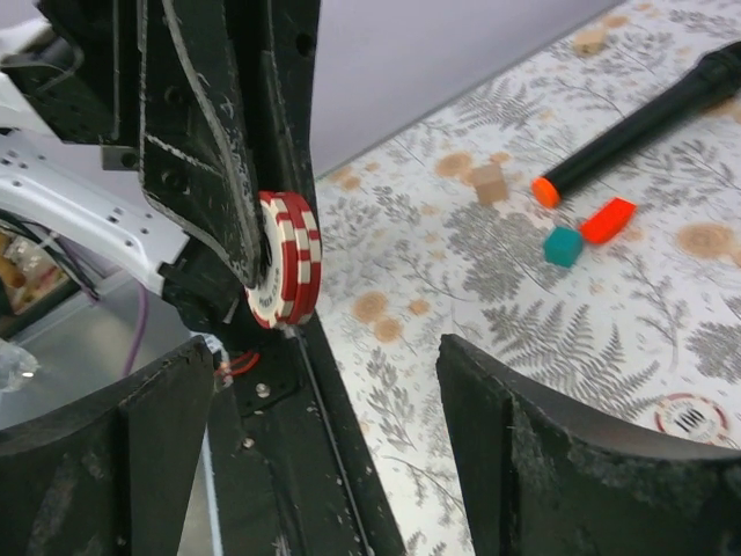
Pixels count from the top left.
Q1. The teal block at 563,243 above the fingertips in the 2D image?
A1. yes

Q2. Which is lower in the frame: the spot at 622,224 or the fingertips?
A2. the fingertips

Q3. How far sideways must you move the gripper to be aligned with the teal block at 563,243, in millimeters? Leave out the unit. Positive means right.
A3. 212

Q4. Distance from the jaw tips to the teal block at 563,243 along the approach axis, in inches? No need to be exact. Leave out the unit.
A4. 9

